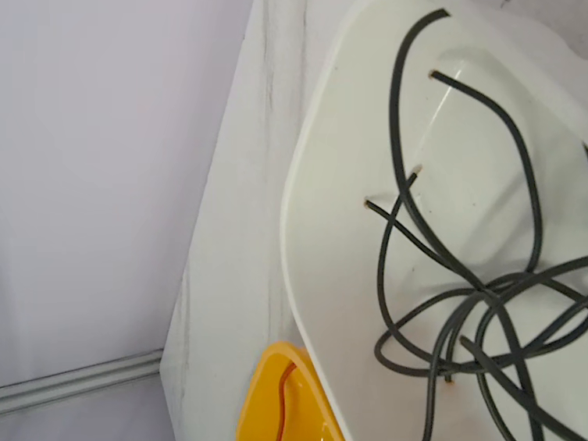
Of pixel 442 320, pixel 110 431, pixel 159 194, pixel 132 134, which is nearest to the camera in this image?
pixel 442 320

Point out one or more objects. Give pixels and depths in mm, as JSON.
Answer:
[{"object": "white bin", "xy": [322, 96], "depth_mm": 218}]

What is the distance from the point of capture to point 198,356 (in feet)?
2.18

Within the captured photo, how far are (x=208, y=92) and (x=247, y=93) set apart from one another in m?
0.08

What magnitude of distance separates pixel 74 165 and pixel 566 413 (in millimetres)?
475

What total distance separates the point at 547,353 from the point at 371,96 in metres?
0.12

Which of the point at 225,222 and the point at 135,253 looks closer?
the point at 225,222

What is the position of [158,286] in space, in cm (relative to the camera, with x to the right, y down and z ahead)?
(-19.0, 8.6, 76.8)

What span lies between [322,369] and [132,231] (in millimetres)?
454

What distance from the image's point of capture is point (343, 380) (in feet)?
0.78

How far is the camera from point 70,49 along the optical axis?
42.8cm

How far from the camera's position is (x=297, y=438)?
0.37 m

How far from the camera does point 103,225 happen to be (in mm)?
617

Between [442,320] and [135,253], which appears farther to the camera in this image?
[135,253]

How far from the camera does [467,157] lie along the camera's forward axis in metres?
0.23

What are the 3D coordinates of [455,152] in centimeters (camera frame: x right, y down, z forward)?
(7.4, -2.9, 23.3)

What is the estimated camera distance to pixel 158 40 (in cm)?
44.9

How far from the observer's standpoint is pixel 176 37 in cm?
45.2
